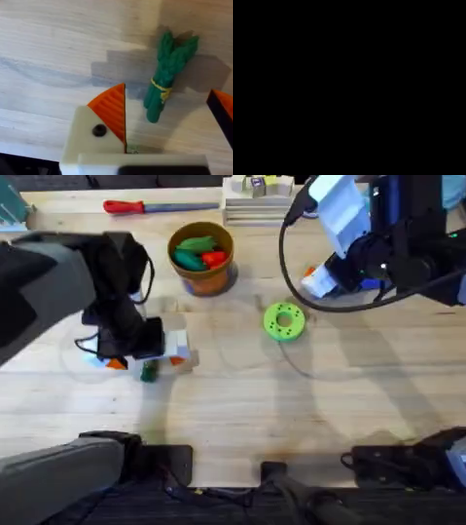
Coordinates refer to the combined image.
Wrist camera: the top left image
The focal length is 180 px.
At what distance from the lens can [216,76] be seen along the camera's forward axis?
19.3cm

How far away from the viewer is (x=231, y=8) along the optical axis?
0.151 m

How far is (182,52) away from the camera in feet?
0.503

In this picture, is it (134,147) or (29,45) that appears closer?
(29,45)

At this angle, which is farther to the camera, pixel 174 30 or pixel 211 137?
pixel 211 137

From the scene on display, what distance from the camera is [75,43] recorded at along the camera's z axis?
18.6cm

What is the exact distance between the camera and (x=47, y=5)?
0.167 meters

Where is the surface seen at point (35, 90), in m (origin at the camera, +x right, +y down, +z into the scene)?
(-0.103, 0.005, 0.234)

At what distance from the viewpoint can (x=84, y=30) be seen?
177mm

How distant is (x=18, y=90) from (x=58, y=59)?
0.079 metres

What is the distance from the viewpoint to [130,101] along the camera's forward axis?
0.229 metres

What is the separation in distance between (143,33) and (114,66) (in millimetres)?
48

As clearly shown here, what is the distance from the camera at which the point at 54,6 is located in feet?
0.546

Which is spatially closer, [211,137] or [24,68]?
[24,68]

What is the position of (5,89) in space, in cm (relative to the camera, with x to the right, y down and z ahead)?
(-14.1, 0.3, 23.8)

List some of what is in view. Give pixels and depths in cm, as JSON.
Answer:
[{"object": "vegetable", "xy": [168, 74], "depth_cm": 17.0}]

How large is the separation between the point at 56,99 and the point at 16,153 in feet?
0.593

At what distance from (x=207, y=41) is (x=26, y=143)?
1.030ft
